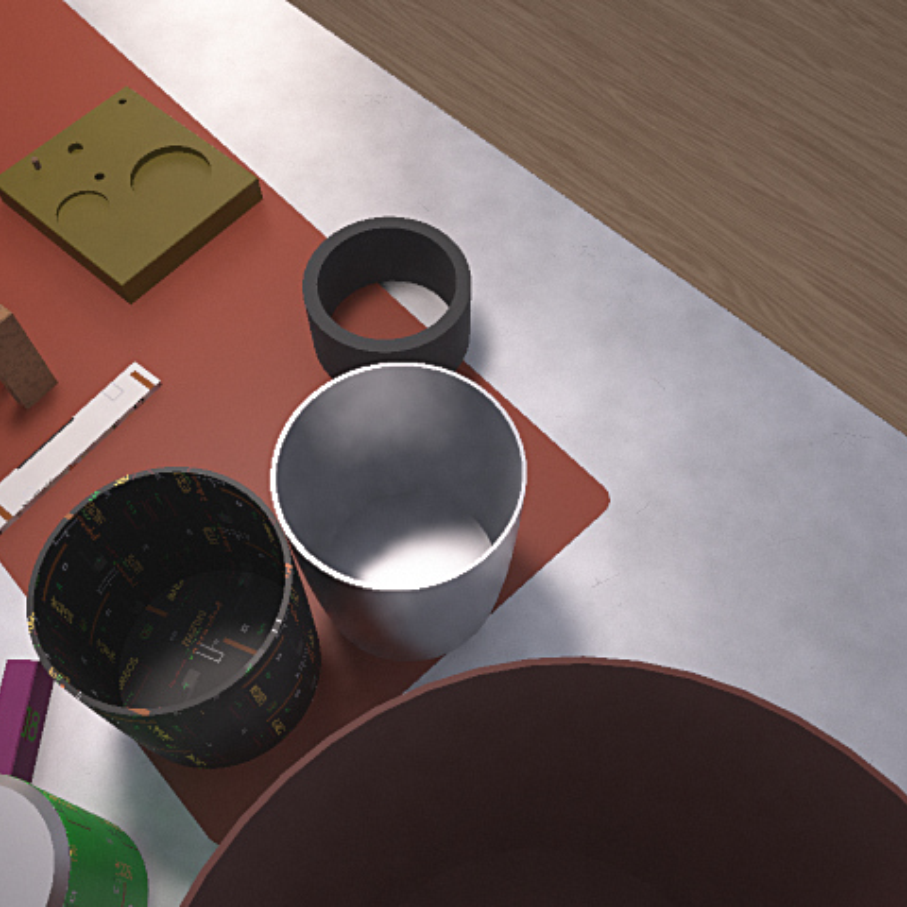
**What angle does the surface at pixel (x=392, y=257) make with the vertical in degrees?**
0

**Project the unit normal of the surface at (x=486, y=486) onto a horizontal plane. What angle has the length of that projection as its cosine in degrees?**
4

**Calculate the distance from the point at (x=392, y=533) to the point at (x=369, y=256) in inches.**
6.6

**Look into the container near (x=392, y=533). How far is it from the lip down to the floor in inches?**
4.5

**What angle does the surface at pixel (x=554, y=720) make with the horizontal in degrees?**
85

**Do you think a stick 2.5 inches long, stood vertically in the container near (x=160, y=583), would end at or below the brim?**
yes

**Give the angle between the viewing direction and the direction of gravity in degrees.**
28

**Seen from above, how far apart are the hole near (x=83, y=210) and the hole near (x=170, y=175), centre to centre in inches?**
2.2

